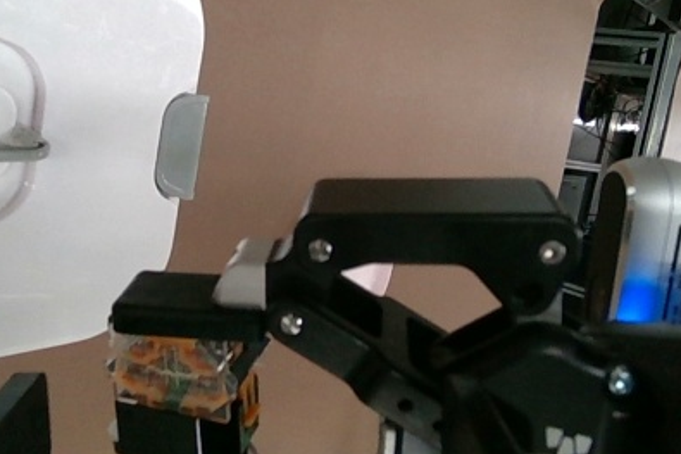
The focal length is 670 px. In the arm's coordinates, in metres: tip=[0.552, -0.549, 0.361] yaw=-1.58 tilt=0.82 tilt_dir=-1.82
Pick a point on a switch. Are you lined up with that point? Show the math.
Switch: pixel (180, 387)
Spot straight below the gripper: (167, 364)
Error right in the picture ≈ 0.002 m
Error up in the picture ≈ -0.007 m
Picture right, in the arm's axes = (cos(yaw), sin(yaw)) = (cos(-1.58), sin(-1.58)) = (-0.009, -1.000)
Picture up, in the arm's axes = (-sin(yaw), cos(yaw)) = (1.000, -0.009)
Move = error right × picture right + error up × picture up = 0.002 × (-0.009, -1.000) + (-0.007) × (1.000, -0.009) = (-0.007, -0.002) m
Goal = tip + move = (0.552, -0.549) + (-0.007, -0.002) = (0.545, -0.551) m
Distance to move = √((-0.007)² + (-0.002)²) = 0.007 m
Lined up (within 0.02 m)? 0.007 < 0.02, so yes
